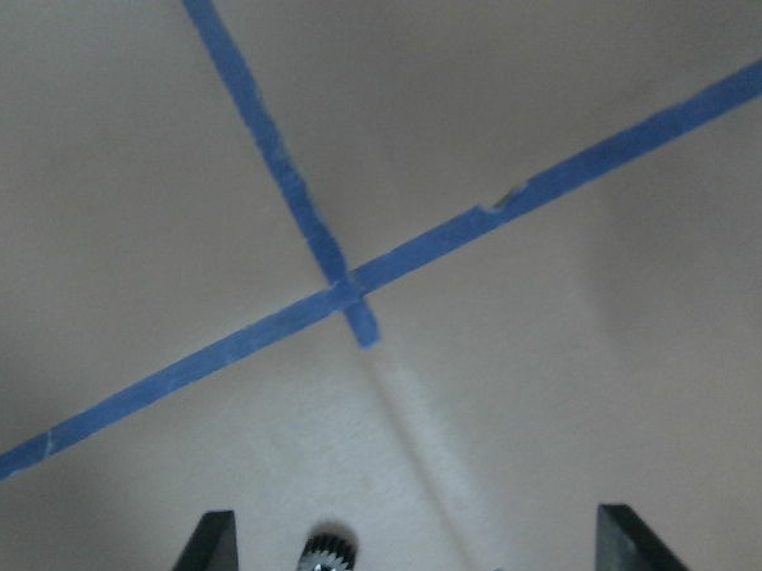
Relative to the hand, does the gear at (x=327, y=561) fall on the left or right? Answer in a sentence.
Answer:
Relative to my fingers, the gear at (x=327, y=561) is on my left.
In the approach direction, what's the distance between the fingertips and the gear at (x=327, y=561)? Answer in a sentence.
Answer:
To be level with the gear at (x=327, y=561), the gripper must still advance 6.7 cm.
